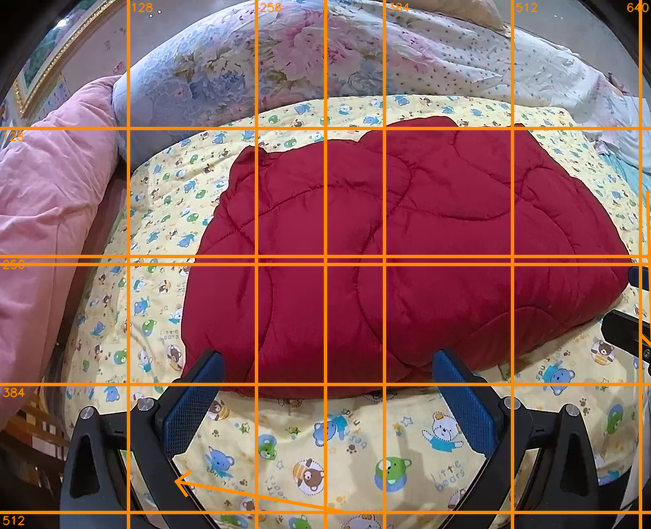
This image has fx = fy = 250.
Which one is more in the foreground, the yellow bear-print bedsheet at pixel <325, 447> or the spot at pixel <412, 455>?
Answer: The spot at pixel <412, 455>.
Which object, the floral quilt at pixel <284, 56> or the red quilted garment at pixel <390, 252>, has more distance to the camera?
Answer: The floral quilt.
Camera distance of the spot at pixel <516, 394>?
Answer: 16.5 cm.
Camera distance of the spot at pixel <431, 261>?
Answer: 16.4 cm.
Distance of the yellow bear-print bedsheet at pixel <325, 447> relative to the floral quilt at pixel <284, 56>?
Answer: 70.4 cm.
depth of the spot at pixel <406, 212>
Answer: 19.6 cm.
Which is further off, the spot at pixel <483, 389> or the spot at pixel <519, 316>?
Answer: The spot at pixel <519, 316>.
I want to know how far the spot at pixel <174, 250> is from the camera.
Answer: 36.5 cm.
